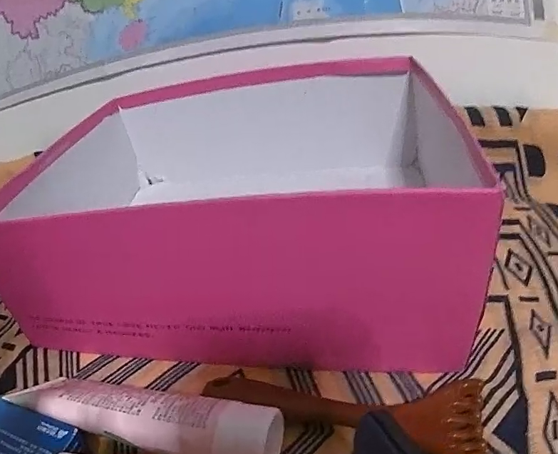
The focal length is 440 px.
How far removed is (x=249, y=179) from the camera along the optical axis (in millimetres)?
430

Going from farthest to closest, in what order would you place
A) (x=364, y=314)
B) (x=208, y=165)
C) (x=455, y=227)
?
(x=208, y=165) → (x=364, y=314) → (x=455, y=227)

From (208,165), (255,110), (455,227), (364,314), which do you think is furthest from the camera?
(208,165)

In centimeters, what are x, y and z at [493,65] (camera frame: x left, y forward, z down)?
(-21.7, 37.3, -16.0)

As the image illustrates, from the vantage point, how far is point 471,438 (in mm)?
165

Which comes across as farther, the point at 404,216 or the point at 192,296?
the point at 192,296

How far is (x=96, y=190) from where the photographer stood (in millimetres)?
373

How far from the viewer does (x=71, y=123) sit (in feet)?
1.597

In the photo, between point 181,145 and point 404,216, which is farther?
point 181,145

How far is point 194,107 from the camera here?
40.5 cm

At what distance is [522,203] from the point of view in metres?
0.357

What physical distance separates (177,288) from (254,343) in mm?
51

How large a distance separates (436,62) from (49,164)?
14.15 inches

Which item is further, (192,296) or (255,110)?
(255,110)

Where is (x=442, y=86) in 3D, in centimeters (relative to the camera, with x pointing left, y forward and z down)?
(-16.6, 39.6, -13.8)

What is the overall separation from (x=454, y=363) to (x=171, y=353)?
0.523 ft

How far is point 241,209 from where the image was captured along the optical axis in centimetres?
17.9

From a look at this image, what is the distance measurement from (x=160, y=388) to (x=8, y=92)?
1.524ft

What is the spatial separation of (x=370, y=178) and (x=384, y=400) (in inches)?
9.18

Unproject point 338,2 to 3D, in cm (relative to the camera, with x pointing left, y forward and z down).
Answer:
(-6.7, 37.6, -21.1)

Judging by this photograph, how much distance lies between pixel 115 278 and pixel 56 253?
0.035 meters

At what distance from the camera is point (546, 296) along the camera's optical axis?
251mm

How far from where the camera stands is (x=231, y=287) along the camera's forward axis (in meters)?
0.203
